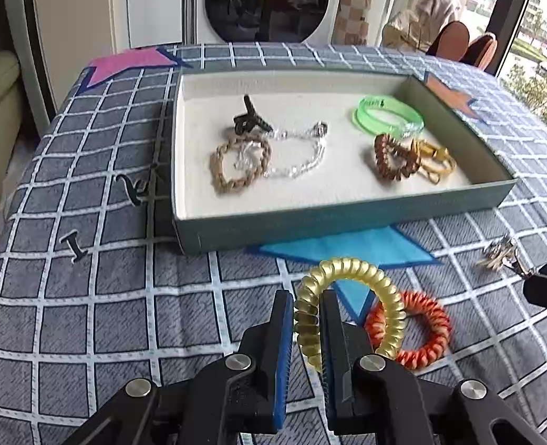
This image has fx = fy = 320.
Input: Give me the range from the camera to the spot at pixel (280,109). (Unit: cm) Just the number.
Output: 32.6
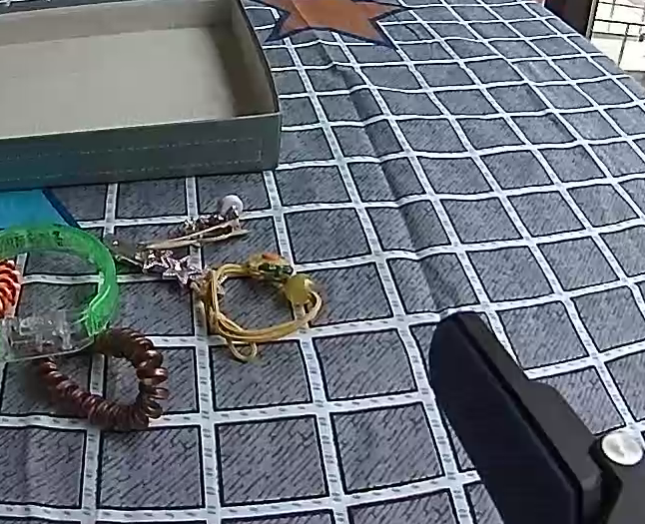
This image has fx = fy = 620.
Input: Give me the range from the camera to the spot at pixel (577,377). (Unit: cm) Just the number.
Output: 25.2
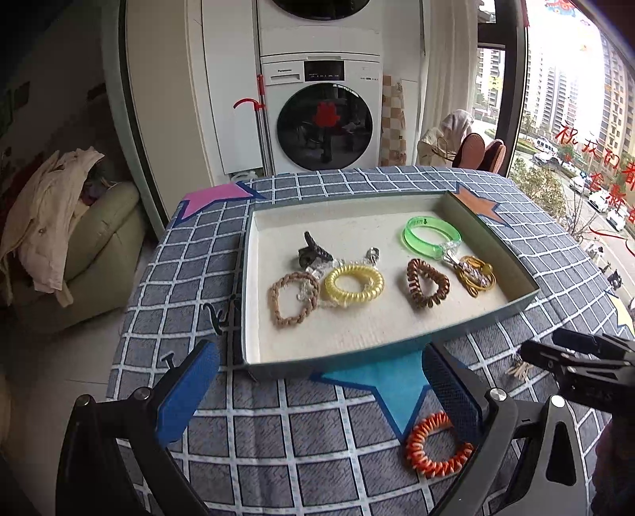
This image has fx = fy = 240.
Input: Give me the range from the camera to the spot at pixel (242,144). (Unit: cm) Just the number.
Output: 108.7
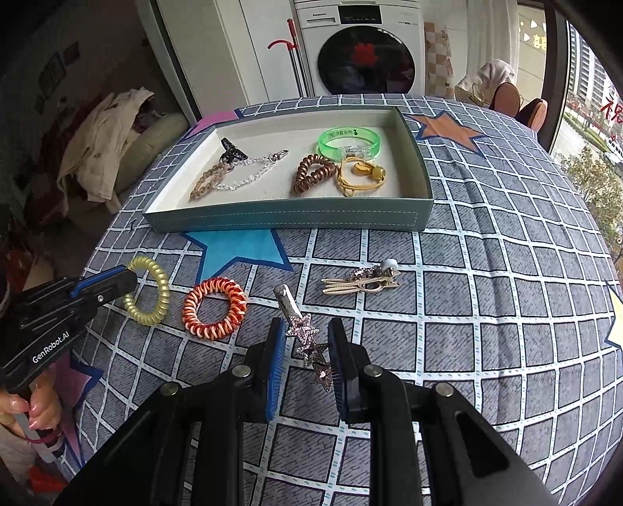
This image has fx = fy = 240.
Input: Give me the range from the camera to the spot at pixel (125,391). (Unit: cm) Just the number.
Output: 14.5
